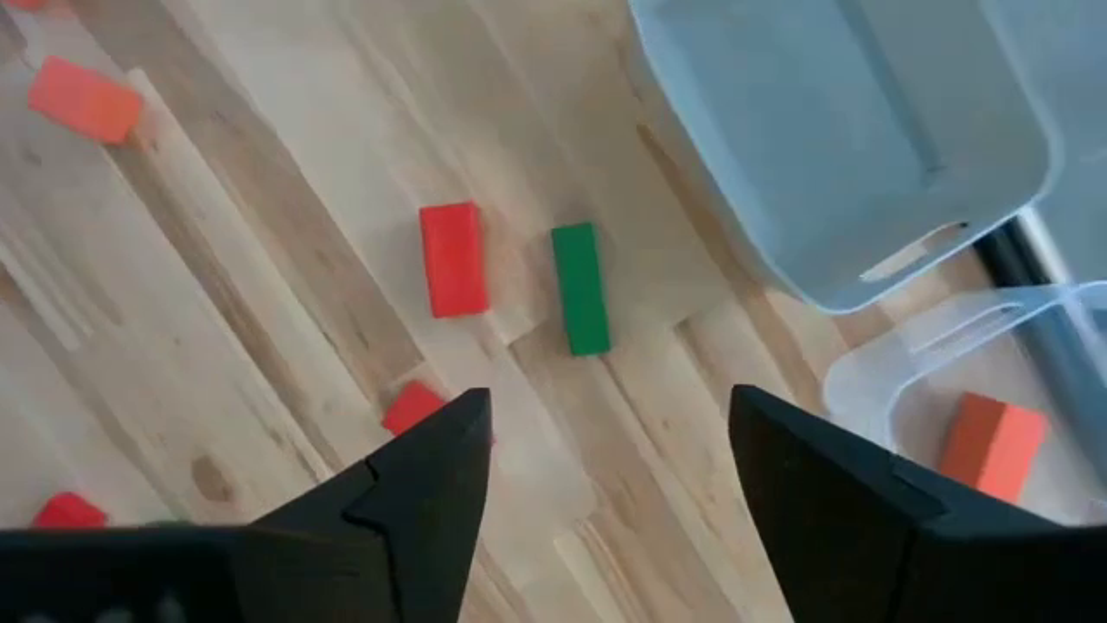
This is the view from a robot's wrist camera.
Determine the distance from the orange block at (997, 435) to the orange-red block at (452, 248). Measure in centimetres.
32.8 centimetres.
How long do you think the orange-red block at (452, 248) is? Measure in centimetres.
6.0 centimetres.
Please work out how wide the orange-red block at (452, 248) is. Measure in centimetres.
3.1 centimetres.
